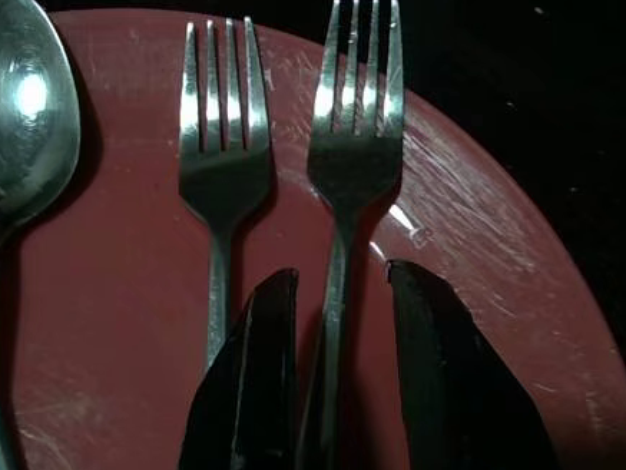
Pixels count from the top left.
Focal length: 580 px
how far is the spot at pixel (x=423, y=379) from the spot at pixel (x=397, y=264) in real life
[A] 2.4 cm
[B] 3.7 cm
A
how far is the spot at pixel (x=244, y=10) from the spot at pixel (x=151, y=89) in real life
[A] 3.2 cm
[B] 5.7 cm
B
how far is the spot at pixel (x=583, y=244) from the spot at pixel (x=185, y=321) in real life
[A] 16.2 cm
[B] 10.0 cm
B
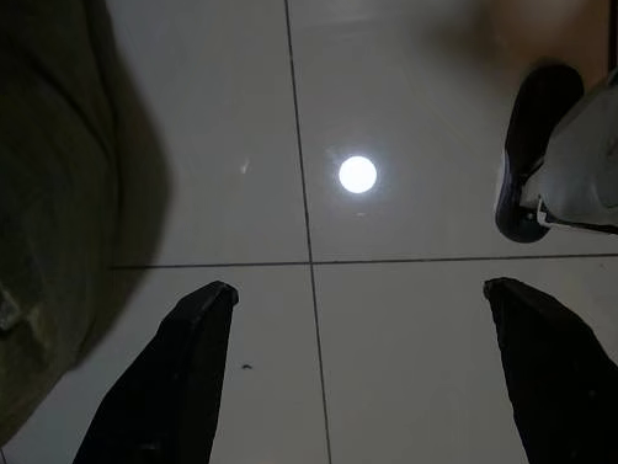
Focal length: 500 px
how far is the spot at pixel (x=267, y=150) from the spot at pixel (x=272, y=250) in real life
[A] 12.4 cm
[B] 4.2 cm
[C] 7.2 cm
A
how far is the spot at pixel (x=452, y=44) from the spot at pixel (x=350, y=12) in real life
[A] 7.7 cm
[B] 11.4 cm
B
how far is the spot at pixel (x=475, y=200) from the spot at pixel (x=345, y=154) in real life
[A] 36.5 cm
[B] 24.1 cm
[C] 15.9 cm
C
